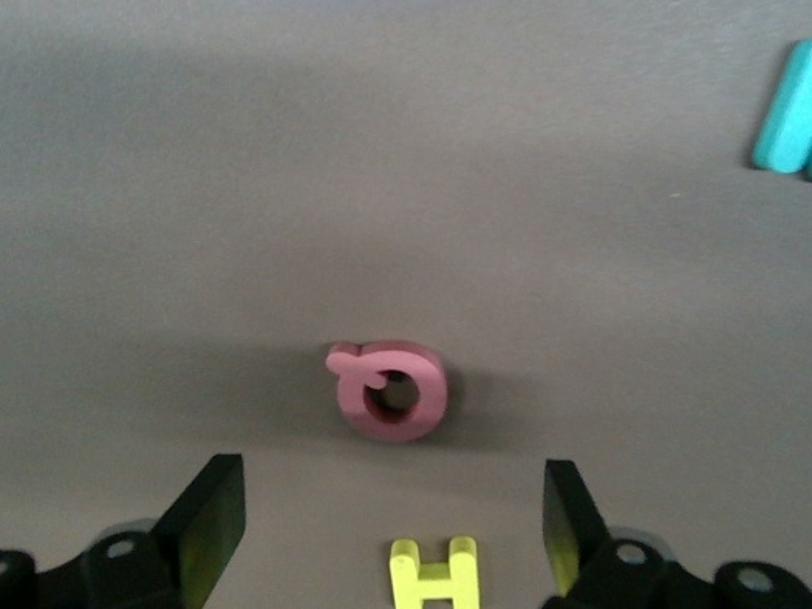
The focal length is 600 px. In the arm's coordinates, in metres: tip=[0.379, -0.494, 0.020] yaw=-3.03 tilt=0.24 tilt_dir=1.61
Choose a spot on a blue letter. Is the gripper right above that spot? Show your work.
Blue letter: pixel (809, 127)
Going straight down, the gripper lands at: (399, 446)
Gap right in the image ≈ 0.106 m
Gap up in the image ≈ 0.096 m
Image right, in the arm's axes = (cos(yaw), sin(yaw)) = (cos(-3.03), sin(-3.03)) = (-0.994, -0.111)
Image up, in the arm's axes = (-sin(yaw), cos(yaw)) = (0.111, -0.994)
Move = gap right * image right + gap up * image up = 0.106 * (-0.994, -0.111) + 0.096 * (0.111, -0.994) = (-0.095, -0.107) m
New position = tip + move = (0.379, -0.494) + (-0.095, -0.107) = (0.284, -0.601) m
Distance to move = sqrt((-0.095)^2 + (-0.107)^2) = 0.143 m
Lined up (within 0.02 m)? 0.143 >= 0.02, so no
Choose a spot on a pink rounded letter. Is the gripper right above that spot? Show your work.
Pink rounded letter: pixel (359, 367)
Going straight down, the gripper lands at: (399, 446)
Gap right in the image ≈ -0.011 m
Gap up in the image ≈ 0.027 m
Image right, in the arm's axes = (cos(yaw), sin(yaw)) = (cos(-3.03), sin(-3.03)) = (-0.994, -0.111)
Image up, in the arm's axes = (-sin(yaw), cos(yaw)) = (0.111, -0.994)
Move = gap right * image right + gap up * image up = -0.011 * (-0.994, -0.111) + 0.027 * (0.111, -0.994) = (0.014, -0.026) m
New position = tip + move = (0.379, -0.494) + (0.014, -0.026) = (0.393, -0.520) m
Distance to move = sqrt(0.014^2 + (-0.026)^2) = 0.030 m
Lined up (within 0.02 m)? 0.030 >= 0.02, so no
